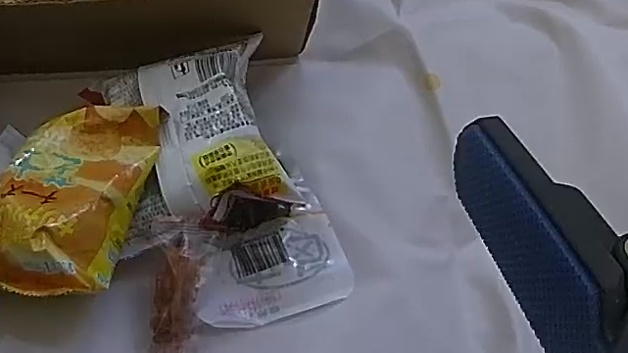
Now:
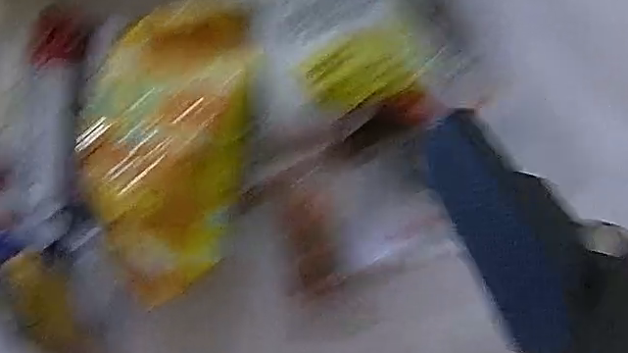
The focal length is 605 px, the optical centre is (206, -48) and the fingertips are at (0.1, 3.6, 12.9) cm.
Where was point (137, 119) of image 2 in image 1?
[56, 174]
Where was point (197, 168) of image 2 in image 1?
[109, 209]
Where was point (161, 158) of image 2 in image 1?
[77, 199]
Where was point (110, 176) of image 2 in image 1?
[28, 207]
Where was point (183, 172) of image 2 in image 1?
[98, 208]
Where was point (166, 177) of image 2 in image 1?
[82, 211]
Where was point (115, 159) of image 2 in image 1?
[33, 197]
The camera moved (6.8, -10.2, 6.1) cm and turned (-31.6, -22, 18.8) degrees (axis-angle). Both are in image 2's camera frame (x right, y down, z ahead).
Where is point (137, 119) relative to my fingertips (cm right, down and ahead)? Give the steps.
In image 1: (56, 174)
Lens distortion: noticeable, but triangulation still works here
Without the rotation = (56, 174) rotated by (31.6, 22, -18.8) degrees = (316, -173)
Disparity in y = -173 - 119 = -292 px
Pixels from centre = -173 - (-48) = -125 px
Depth = (focal length * move down - pixels from centre * move ahead) / disparity = (605 * (-10.2) - (-125) * 6.1) / (-292) = (-6171 - (-762.5)) / (-292) = -5408.5 / (-292) = 18.5 cm
Right of the camera ≈ -2.2 cm
Down from the camera ≈ 5.3 cm
From the fingertips = (right, down, depth) - fingertips = (-2.2, 5.3, 18.5) - (0.1, 3.6, 12.9) = (-2.3, 1.7, 5.6) cm
Between the fingers? no
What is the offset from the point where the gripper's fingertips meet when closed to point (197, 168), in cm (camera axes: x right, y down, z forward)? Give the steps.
In image 1: (109, 209)
Lens distortion: noticeable, but triangulation still works here
Without the rotation = (109, 209) rotated by (31.6, 22, -18.8) degrees = (375, -158)
Disparity in y = -158 - 168 = -326 px
Pixels from centre = -158 - (-48) = -110 px
Depth = (focal length * move down - pixels from centre * move ahead) / disparity = (605 * (-10.2) - (-110) * 6.1) / (-326) = (-6171 - (-671)) / (-326) = -5500 / (-326) = 16.9 cm
Right of the camera ≈ -0.3 cm
Down from the camera ≈ 6.3 cm
From the fingertips = (right, down, depth) - fingertips = (-0.3, 6.3, 16.9) - (0.1, 3.6, 12.9) = (-0.4, 2.7, 4.0) cm
Between the fingers? no
